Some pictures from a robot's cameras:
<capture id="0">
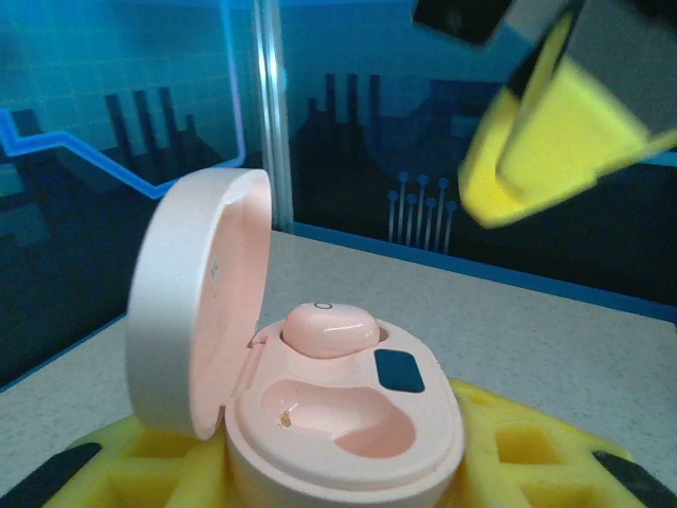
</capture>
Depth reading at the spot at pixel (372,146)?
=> 74.5 centimeters.
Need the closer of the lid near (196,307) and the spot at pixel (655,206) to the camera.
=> The lid near (196,307).
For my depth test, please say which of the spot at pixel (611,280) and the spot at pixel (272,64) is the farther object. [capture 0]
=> The spot at pixel (272,64).
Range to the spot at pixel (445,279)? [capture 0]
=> 67.3 centimeters.
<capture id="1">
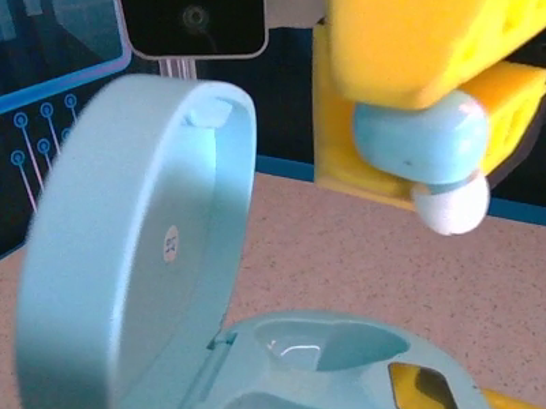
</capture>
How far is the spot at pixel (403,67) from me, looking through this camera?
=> 7.3 centimeters.
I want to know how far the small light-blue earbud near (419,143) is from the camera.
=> 7.5 centimeters.
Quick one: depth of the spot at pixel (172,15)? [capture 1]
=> 15.8 centimeters.
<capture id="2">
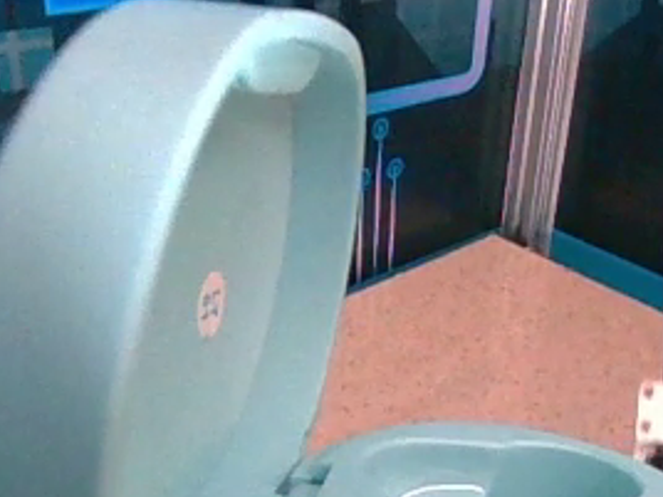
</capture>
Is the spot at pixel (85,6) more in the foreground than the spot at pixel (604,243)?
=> Yes.
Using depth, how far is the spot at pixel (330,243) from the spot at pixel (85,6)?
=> 53.4 centimeters.
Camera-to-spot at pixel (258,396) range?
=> 9.0 centimeters.
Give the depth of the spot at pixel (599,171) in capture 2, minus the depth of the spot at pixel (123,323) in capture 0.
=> 29.2 centimeters.
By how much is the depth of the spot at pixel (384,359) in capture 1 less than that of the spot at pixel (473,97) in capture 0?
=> 54.6 centimeters.
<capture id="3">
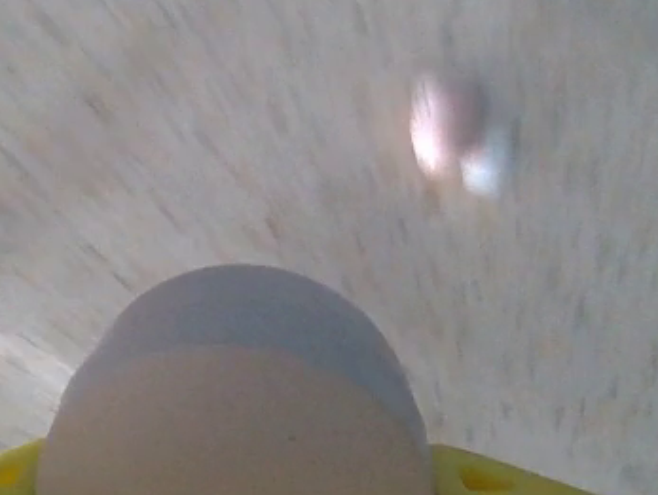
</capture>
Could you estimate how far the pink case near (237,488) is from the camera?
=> 7.6 centimeters.
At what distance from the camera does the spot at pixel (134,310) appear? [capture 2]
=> 4.8 centimeters.
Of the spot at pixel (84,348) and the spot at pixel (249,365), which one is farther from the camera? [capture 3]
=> The spot at pixel (84,348).
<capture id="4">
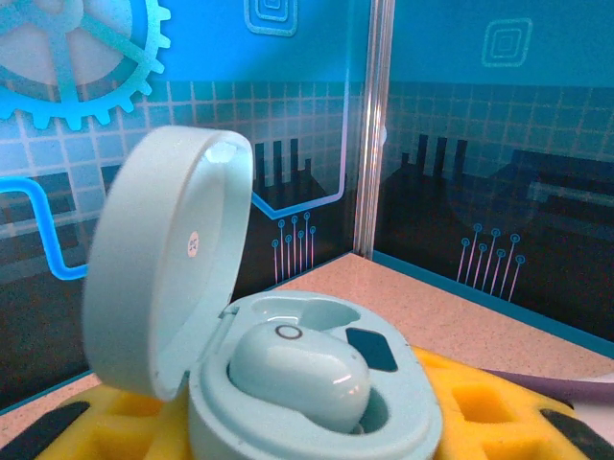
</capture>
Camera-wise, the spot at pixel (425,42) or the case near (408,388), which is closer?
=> The case near (408,388).
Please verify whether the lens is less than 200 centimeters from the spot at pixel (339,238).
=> Yes.
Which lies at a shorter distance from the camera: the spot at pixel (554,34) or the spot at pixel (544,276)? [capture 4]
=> The spot at pixel (554,34).
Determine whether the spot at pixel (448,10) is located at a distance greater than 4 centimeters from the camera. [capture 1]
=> Yes.
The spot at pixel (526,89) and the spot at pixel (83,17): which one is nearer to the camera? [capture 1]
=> The spot at pixel (526,89).
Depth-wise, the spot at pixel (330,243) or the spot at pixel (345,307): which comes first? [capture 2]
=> The spot at pixel (330,243).
